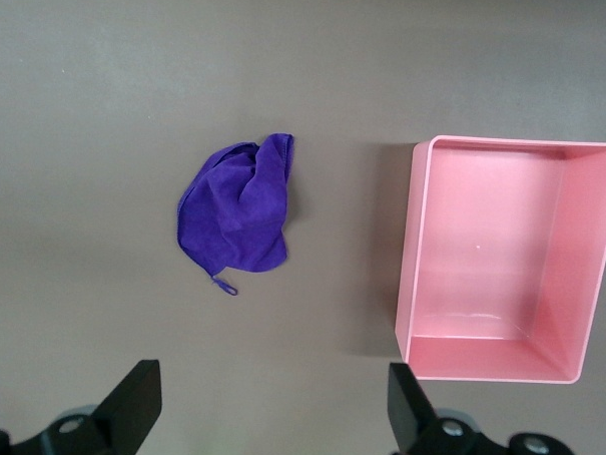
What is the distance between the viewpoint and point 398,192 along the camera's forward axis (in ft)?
1.851

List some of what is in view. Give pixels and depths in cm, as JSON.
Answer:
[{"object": "pink bin", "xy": [412, 289], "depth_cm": 49.9}]

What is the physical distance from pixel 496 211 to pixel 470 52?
0.227 metres

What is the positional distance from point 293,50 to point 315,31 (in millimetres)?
37

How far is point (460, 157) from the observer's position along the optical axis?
0.550 metres

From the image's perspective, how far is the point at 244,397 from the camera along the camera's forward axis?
2.110ft

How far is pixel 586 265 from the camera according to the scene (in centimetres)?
50.9

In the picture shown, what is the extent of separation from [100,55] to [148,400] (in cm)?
53.3

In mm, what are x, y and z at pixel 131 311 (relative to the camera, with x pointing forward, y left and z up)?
(609, 270, -132)

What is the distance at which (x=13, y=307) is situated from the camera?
607mm

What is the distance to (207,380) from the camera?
0.636 metres

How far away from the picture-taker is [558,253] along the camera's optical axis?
0.563 m

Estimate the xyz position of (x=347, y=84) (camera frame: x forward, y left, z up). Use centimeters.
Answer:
(53.2, -6.1, 19.6)

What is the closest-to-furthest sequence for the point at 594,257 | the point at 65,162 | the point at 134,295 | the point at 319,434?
the point at 594,257 < the point at 65,162 < the point at 134,295 < the point at 319,434

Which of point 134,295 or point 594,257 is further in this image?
point 134,295

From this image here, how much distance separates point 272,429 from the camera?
65.7 centimetres

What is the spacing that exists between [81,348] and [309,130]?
0.501 metres
